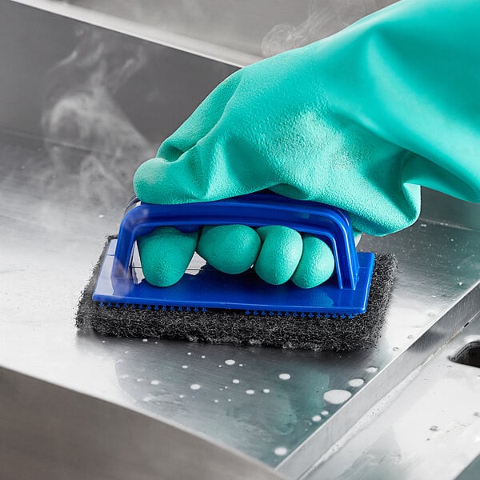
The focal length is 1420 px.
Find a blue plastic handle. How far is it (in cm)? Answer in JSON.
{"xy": [249, 216], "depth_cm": 64.6}
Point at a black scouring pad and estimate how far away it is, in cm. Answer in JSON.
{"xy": [246, 323], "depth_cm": 64.5}
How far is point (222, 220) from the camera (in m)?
0.646
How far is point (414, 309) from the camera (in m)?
0.684
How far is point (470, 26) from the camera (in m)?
0.592
